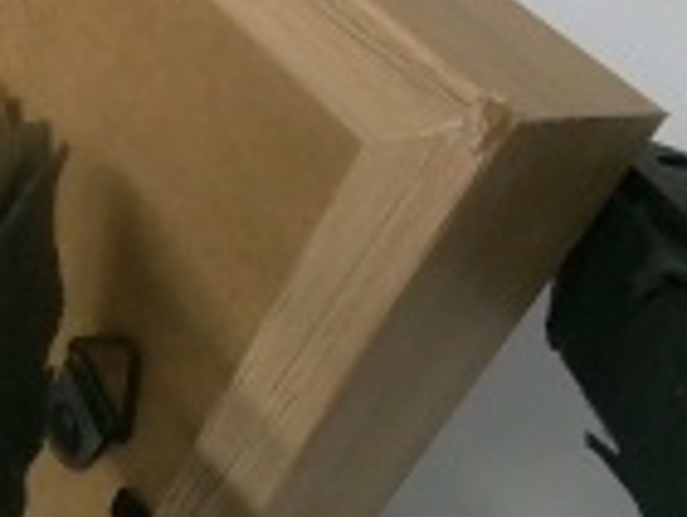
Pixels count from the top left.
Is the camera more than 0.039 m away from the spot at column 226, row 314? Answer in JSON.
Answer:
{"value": true}
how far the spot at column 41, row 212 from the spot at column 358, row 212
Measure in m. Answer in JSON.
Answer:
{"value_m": 0.03}
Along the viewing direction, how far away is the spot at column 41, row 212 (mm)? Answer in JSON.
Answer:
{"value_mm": 90}
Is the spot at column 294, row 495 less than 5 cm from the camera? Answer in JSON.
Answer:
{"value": false}
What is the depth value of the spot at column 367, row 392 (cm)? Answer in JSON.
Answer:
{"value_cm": 8}
